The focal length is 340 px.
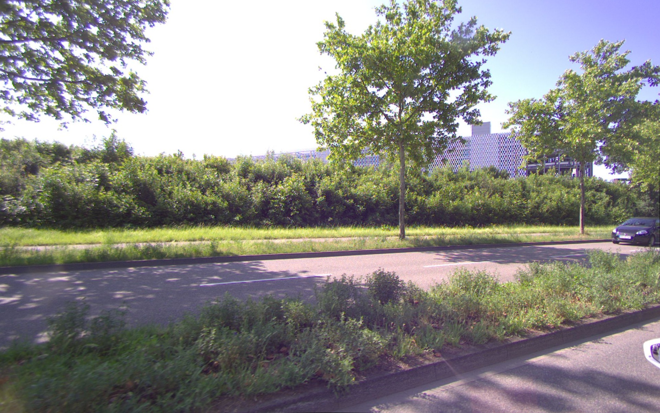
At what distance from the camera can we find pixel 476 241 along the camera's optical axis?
49.5ft

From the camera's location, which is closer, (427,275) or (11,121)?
(427,275)

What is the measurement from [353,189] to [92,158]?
63.3ft

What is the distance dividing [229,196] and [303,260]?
48.8ft

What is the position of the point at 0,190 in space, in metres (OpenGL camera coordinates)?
(-17.98, 0.95, -18.34)

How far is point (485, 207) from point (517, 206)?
4925 mm

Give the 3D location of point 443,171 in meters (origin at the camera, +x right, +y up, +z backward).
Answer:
(12.94, 4.24, -39.46)

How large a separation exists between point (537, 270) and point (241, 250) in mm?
7801

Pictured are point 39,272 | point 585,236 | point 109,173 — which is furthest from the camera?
point 109,173

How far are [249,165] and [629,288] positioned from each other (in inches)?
973

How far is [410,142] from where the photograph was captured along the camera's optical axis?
1662 cm

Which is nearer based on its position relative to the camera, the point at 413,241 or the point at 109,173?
the point at 413,241

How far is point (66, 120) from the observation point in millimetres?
11722

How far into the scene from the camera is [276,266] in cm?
872

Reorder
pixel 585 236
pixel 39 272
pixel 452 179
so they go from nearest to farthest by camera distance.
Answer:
pixel 39 272 → pixel 585 236 → pixel 452 179

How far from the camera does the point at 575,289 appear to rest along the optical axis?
522cm

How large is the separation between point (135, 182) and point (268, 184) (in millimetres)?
8636

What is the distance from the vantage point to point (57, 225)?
17.1 meters

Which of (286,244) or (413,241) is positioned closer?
(286,244)

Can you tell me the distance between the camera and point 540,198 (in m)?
40.5

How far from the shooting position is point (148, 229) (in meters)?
17.8

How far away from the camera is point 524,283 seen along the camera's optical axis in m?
5.69

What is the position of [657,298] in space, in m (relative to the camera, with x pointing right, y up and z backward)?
(5.14, -1.36, -5.35)
